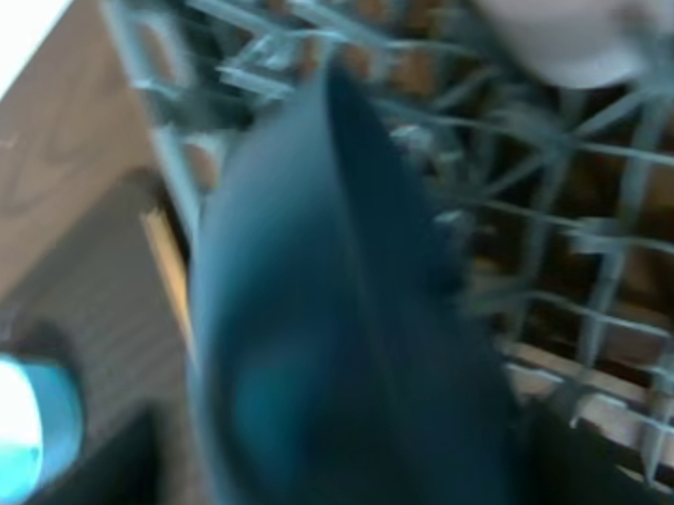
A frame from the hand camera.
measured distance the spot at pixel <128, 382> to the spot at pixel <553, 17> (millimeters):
425
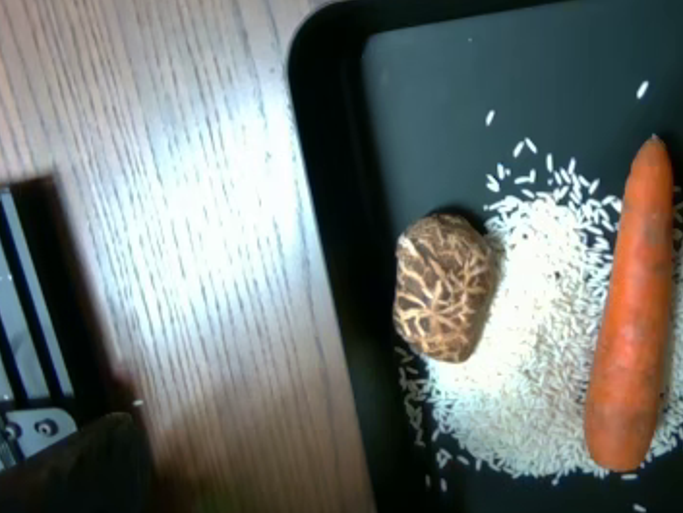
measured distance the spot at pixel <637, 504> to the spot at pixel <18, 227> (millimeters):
312
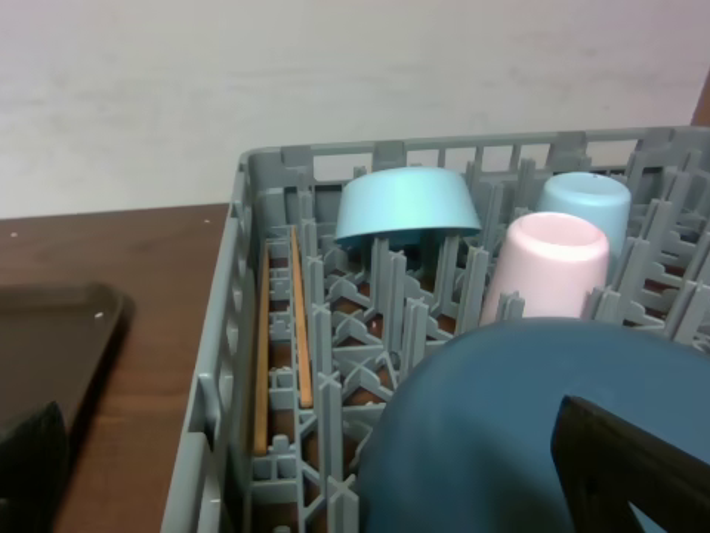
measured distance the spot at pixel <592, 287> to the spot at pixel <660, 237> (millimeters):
181
